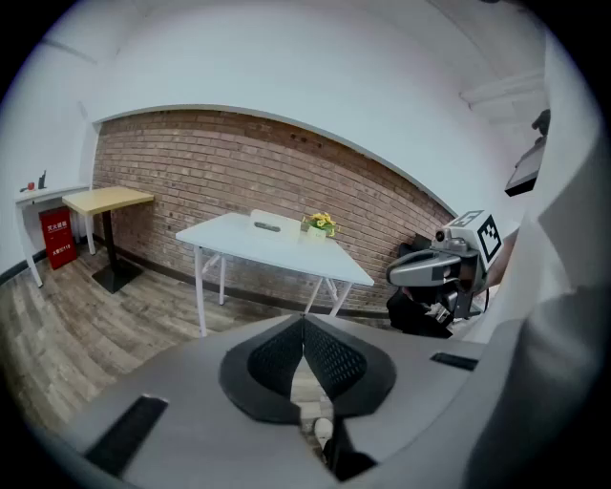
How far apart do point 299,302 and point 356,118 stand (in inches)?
60.67

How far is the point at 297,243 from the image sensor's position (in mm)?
752

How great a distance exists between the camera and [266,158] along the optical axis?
0.878m

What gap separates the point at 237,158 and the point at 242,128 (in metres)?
0.217

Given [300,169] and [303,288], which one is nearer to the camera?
[300,169]

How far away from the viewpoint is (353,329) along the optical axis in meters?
0.080

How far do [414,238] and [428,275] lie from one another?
4.204 ft

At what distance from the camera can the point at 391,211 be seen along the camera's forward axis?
1.114 meters

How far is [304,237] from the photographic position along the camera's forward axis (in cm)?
90.0

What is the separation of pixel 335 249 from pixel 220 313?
1013 millimetres

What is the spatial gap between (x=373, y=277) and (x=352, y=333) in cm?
142.4

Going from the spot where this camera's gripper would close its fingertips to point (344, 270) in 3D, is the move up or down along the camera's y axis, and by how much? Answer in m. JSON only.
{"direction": "down", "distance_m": 0.052}

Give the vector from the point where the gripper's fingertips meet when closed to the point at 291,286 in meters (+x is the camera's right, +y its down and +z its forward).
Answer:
(-0.123, 0.305, 1.141)

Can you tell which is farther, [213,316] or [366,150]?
[213,316]

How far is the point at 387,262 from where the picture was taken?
1.280 m

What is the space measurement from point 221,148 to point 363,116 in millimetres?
989

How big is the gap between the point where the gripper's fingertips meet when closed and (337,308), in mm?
715

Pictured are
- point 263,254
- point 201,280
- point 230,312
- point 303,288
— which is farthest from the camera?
point 303,288

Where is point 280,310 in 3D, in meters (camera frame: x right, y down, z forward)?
(-0.229, 0.613, 1.279)

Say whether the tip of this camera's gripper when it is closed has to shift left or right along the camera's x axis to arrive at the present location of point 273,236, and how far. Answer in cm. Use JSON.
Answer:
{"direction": "left", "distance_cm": 15.4}

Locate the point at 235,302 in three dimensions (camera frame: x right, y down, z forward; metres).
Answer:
(-0.616, 0.503, 1.165)

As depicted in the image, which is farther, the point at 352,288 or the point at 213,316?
the point at 352,288

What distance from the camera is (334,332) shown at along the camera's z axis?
0.080 meters

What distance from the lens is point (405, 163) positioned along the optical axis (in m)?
0.849

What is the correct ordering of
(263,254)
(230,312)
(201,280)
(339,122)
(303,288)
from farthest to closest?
(303,288) > (230,312) > (339,122) > (201,280) > (263,254)

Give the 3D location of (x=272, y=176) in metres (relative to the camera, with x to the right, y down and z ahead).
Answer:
(-0.220, -0.480, 0.923)

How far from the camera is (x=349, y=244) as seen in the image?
116.1cm
